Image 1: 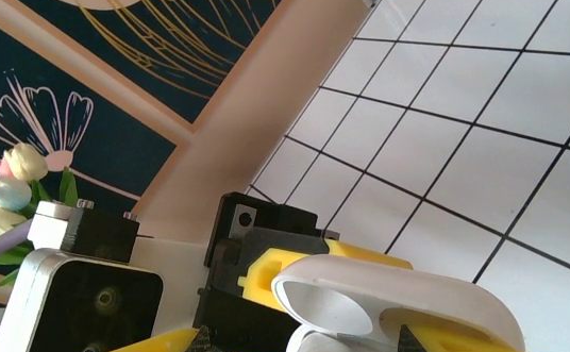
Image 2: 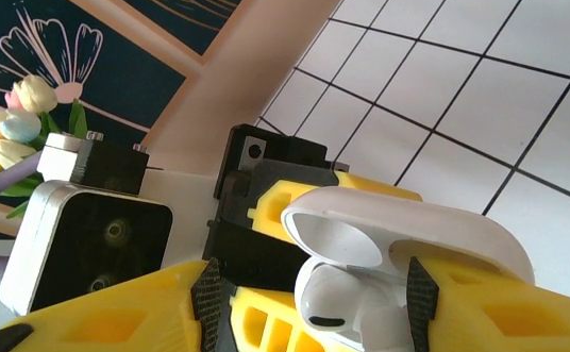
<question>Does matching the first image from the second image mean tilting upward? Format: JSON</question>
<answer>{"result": "yes"}</answer>
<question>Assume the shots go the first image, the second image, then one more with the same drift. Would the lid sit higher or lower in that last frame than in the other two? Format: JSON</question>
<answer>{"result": "higher"}</answer>
